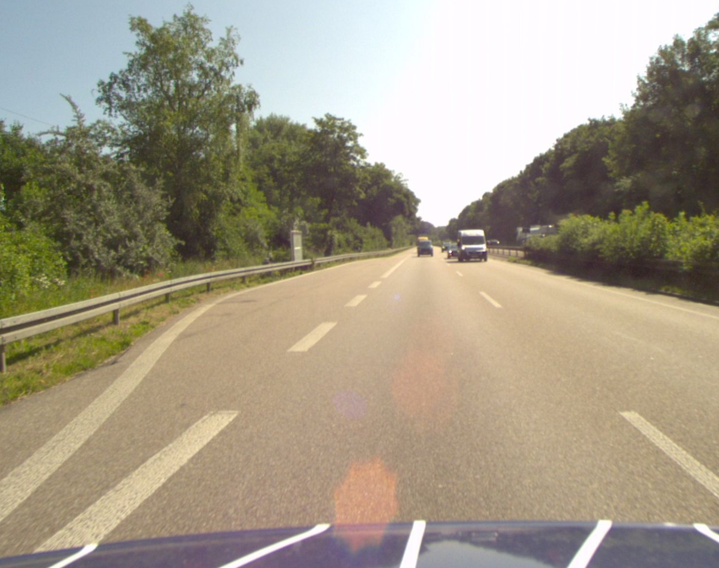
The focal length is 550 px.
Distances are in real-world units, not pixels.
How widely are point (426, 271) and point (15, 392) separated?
2427 cm

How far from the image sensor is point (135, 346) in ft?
33.1

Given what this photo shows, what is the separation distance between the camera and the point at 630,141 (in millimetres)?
43765

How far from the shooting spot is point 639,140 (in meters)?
44.9

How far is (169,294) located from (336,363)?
8.46 meters

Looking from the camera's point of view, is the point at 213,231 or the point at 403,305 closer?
the point at 403,305

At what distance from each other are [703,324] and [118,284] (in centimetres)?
1406

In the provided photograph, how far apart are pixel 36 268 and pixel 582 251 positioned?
1838cm

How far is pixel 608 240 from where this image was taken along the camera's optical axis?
726 inches

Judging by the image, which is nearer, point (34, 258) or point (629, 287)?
point (34, 258)

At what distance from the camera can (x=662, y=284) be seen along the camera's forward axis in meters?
15.0

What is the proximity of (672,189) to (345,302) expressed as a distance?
46.4m

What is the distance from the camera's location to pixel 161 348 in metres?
9.84

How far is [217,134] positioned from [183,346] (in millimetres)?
18097

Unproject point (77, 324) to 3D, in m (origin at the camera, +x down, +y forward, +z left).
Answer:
(0.62, 9.39, 4.41)

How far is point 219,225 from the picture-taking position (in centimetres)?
2657

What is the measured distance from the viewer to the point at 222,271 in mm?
22686

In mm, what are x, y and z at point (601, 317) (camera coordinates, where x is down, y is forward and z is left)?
(697, 10890, -5057)

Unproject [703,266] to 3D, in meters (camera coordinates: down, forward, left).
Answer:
(-0.40, 12.46, -8.44)

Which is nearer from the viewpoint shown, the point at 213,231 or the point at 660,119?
the point at 213,231

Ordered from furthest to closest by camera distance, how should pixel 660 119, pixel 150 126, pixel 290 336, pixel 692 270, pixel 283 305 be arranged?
pixel 660 119 → pixel 150 126 → pixel 283 305 → pixel 692 270 → pixel 290 336

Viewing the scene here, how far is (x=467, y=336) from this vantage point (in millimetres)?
9466

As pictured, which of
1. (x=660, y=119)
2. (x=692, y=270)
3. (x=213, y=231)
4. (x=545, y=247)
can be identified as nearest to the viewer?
(x=692, y=270)
